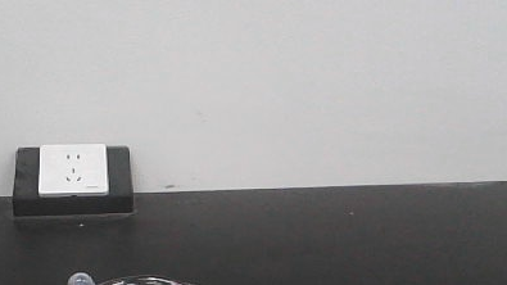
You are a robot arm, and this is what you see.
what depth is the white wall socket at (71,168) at 820 millimetres.
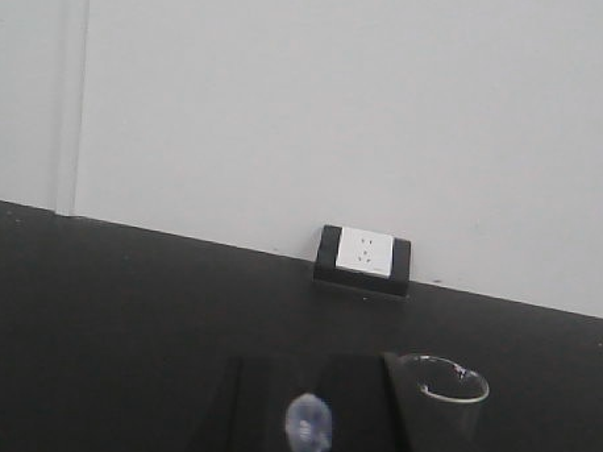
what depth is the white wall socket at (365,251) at 1022 millimetres.
